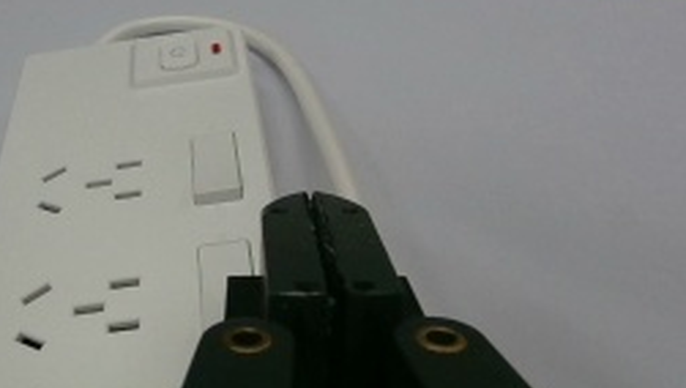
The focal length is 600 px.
Input: Estimate the true distance between the spot at pixel (528,359) and the spot at pixel (670,312). Use centimetres. A rough figure will do.
Output: ~4cm.
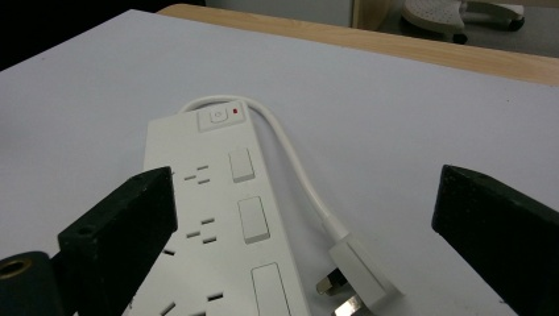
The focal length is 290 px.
Input: Estimate the true distance between the spot at pixel (328,204) and the spot at pixel (348,285). Use centimetres. A rough figure will do.
Output: ~5cm.
